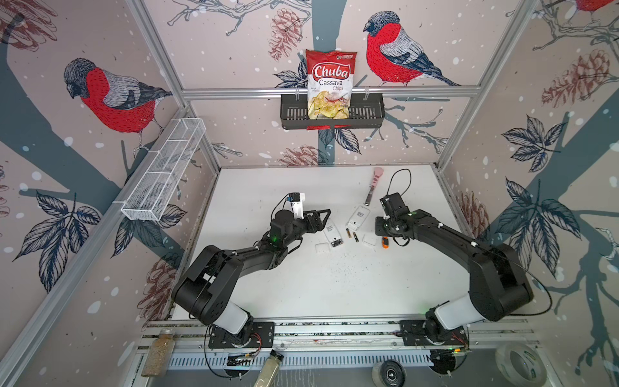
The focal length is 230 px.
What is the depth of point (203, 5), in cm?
75.2
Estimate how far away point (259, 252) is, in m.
0.612
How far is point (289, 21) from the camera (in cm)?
79.6
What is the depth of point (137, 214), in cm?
68.6
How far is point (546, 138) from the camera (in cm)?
67.6
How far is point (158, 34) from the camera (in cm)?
79.2
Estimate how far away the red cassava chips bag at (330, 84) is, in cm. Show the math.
Edges: (307, 84), (353, 84)
Real size ≈ 17.1 cm
Size in pixels = 353 - 307 = 46 px
Depth = focal length · real size / size in pixels = 230 · 17.1 / 46 = 85.5 cm
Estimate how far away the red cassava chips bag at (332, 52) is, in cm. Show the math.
Edges: (305, 50), (358, 54)
Real size ≈ 19.1 cm
Size in pixels = √((358 - 305)² + (54 - 50)²) = 53 px
Depth = focal length · real size / size in pixels = 230 · 19.1 / 53 = 82.9 cm
